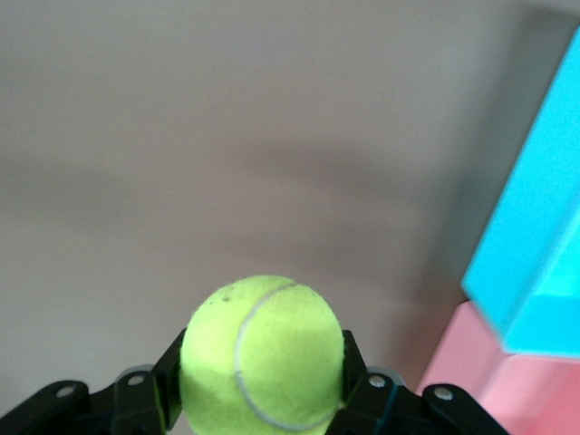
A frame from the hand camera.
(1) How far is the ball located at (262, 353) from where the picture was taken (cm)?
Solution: I'd estimate 10.8 cm.
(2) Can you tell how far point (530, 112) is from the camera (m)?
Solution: 0.354 m, roughly.
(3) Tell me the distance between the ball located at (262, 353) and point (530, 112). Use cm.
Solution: Somewhere around 38.3 cm.
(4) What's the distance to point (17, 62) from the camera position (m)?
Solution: It's roughly 0.294 m from the lens.
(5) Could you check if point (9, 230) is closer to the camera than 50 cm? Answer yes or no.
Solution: Yes
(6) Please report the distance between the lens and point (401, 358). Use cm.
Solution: It's roughly 48.2 cm from the lens.
